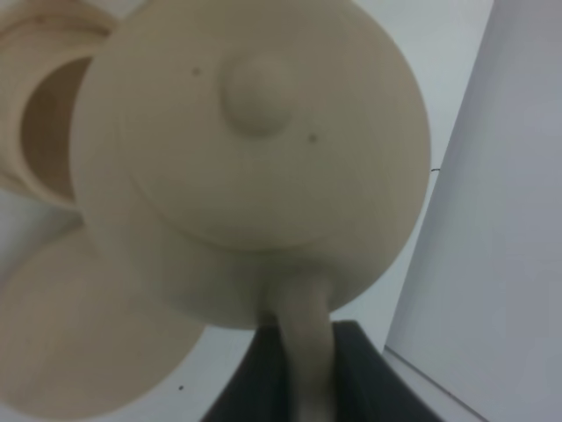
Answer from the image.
1. In three-dimensional space, how far apart are the point at column 305, row 156 and the teapot near column 255, row 175? [centimetres]
I get 1.2 centimeters.
2. For this photo, is the point at column 31, row 286 or the point at column 141, row 213 closer to the camera?
the point at column 141, row 213
3. Tell me the distance from the viewpoint to the teapot near column 255, row 175. [centimetres]
Roughly 11.6 centimeters.
4. From the point at column 528, row 47, how far is the point at column 515, row 374? [centimetres]
Around 27.4 centimeters, point to point.
5. the depth at the point at column 515, row 374? [centimetres]
Depth: 46.9 centimeters.
